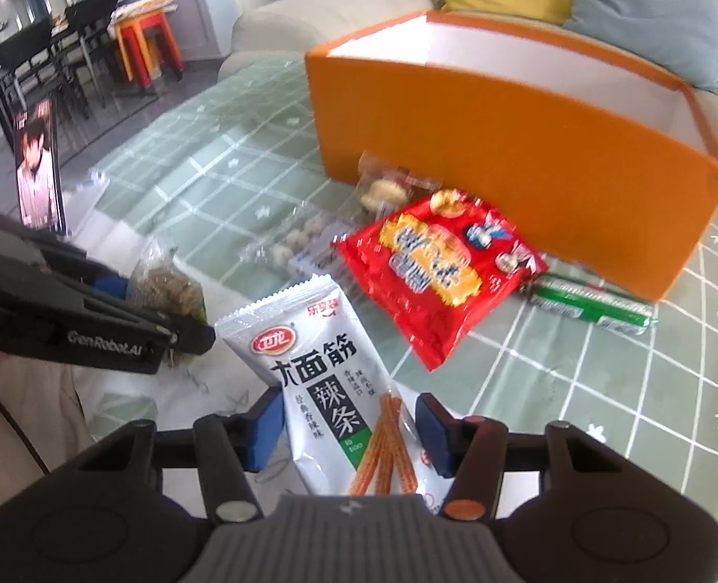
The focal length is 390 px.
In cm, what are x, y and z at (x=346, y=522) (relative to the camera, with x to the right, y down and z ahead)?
(-0.2, 3.5, 5.2)

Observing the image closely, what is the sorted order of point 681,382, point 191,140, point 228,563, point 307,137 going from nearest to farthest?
point 228,563, point 681,382, point 307,137, point 191,140

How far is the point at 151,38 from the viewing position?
69.72 inches

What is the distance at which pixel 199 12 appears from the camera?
5.540 ft

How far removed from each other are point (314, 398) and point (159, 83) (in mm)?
2719

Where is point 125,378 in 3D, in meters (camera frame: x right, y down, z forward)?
(-0.154, 0.056, 0.218)

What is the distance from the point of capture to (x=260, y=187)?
334 mm

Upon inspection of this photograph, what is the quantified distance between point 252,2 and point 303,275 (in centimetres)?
249.2

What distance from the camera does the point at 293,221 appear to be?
0.973ft

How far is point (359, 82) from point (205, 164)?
0.21 meters

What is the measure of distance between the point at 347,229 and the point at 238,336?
0.13 meters

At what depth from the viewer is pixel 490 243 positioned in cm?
22.7

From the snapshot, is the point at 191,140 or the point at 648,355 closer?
the point at 648,355

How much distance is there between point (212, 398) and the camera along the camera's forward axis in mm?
206

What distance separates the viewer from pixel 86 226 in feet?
1.13

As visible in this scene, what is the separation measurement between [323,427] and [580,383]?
14.9cm

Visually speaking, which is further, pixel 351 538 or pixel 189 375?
pixel 189 375

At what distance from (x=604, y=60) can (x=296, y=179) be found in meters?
0.33

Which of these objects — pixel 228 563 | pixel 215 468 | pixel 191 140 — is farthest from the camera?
pixel 191 140

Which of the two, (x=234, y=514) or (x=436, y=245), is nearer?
(x=234, y=514)

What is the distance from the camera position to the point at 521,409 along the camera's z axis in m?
0.18

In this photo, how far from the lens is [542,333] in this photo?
212 mm

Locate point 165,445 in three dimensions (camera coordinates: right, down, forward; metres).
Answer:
(-0.046, 0.036, 0.078)
